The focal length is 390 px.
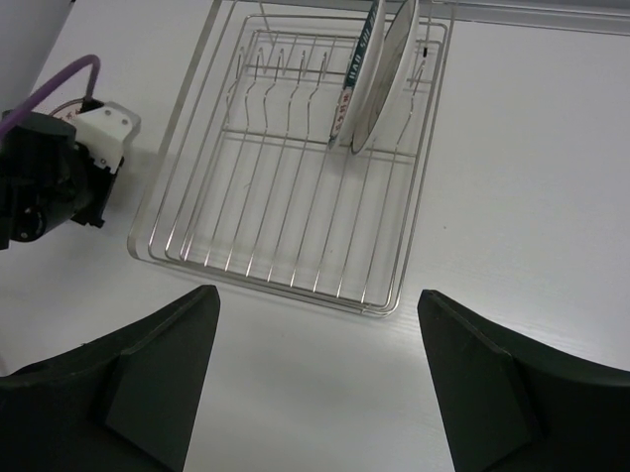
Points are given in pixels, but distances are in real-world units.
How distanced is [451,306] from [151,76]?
67.4cm

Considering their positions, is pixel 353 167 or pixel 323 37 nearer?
pixel 353 167

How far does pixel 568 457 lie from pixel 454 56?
57.9 centimetres

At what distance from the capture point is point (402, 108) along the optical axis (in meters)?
0.53

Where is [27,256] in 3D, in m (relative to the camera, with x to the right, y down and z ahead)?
(-0.443, 0.031, 0.602)

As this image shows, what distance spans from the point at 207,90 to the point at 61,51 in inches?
12.75

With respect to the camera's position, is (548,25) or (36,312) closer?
(548,25)

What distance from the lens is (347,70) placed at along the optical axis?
552mm

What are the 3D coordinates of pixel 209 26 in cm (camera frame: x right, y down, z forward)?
(-17.0, -33.9, 63.2)

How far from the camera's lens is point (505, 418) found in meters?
0.08

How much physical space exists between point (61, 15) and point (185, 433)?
0.92 m

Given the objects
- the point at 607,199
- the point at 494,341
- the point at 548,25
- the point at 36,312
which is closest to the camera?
the point at 494,341

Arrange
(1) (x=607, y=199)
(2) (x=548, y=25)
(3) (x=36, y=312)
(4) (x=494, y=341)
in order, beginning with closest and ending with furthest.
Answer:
(4) (x=494, y=341) → (1) (x=607, y=199) → (2) (x=548, y=25) → (3) (x=36, y=312)

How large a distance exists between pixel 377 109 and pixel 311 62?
0.24 meters

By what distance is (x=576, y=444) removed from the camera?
0.06 metres

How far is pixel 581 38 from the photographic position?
50.9cm

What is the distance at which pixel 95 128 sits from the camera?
0.43m

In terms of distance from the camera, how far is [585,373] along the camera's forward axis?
0.223 ft

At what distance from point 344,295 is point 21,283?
493 mm

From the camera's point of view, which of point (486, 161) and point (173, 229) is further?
point (173, 229)

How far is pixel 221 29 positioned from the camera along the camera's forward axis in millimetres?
641

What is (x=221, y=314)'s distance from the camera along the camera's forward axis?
511 millimetres

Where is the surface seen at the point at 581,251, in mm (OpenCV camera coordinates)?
(307, 18, 439)
